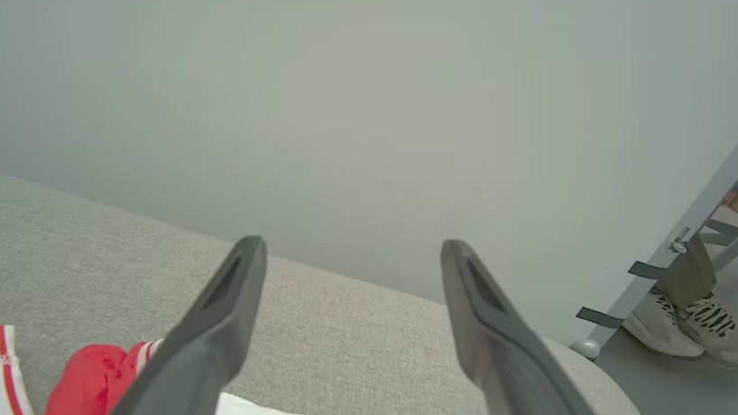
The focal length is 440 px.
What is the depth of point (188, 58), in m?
0.535
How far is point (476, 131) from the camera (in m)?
0.526
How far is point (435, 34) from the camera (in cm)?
48.2
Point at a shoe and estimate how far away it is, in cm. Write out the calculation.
Pixel: (735, 349)
Edge pixels: (706, 354), (737, 323)
Size in the image = sqrt((737 - 706)^2 + (354 - 323)^2) = 44 px
True size ≈ 10.1 cm
Distance = focal length * true size / size in the image = 440 * 10.1 / 44 = 101.0 cm
